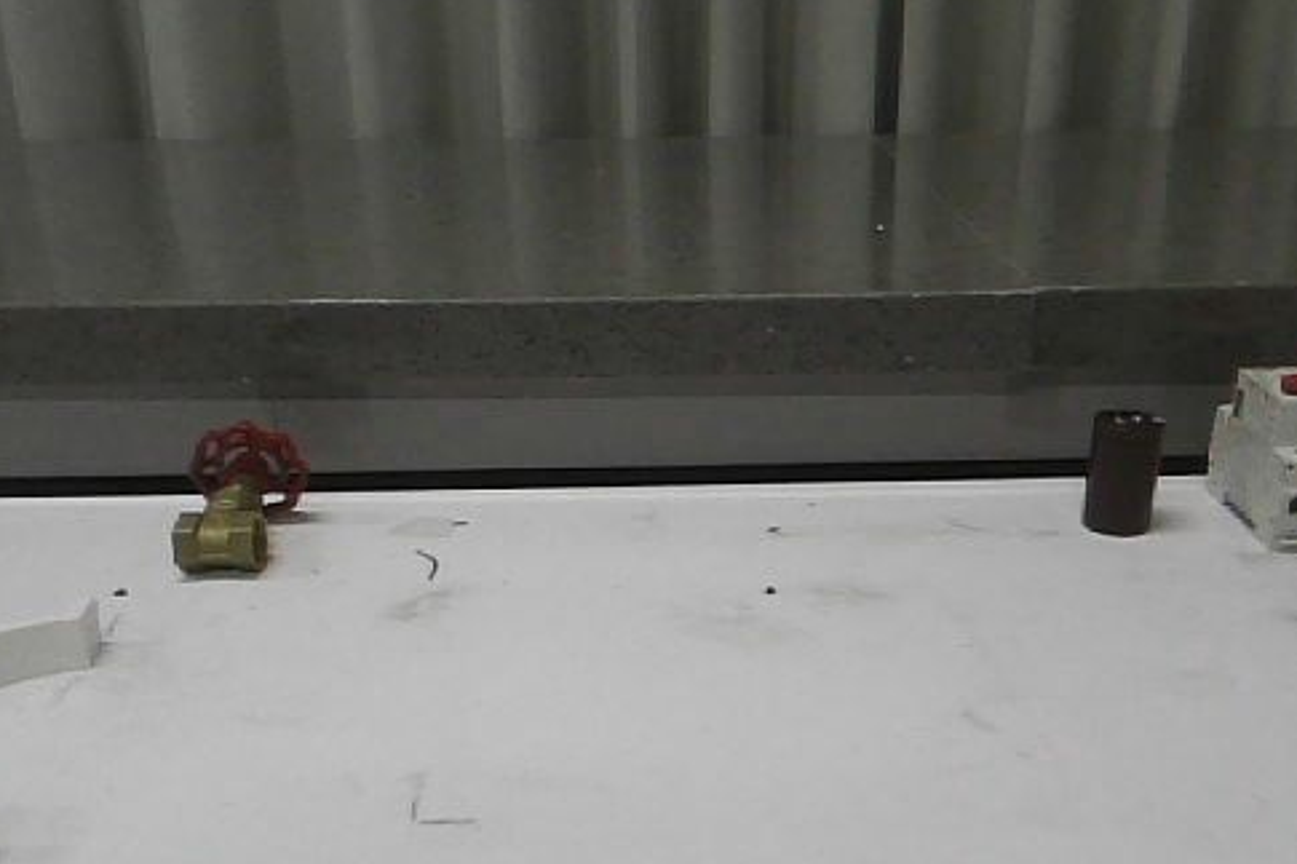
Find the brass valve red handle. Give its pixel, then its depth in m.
(242, 464), 0.600 m
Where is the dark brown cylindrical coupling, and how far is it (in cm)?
(1121, 474), 57.7 cm
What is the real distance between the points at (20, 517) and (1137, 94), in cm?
105.4
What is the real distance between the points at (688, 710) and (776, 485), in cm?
22.1
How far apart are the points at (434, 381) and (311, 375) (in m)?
0.06
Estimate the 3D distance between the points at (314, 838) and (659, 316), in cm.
31.9
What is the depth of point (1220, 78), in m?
1.27
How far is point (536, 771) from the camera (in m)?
0.43
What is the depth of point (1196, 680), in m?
0.48
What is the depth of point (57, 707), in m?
0.47
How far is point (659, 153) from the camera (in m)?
1.23
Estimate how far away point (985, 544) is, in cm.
58.8
